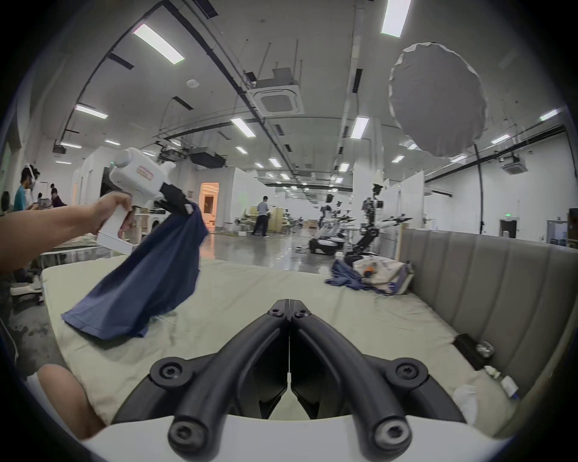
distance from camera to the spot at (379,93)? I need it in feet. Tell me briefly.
About 12.4 feet.
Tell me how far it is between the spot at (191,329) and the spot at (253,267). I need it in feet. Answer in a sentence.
I'd say 2.4 feet.
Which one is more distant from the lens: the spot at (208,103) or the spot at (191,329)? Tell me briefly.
Probably the spot at (208,103).
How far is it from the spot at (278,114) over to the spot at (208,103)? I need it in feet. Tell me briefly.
Around 12.4 feet, point to point.
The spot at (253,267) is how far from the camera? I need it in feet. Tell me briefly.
Around 3.7 feet.
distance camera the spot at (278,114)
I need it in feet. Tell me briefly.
About 11.2 feet.
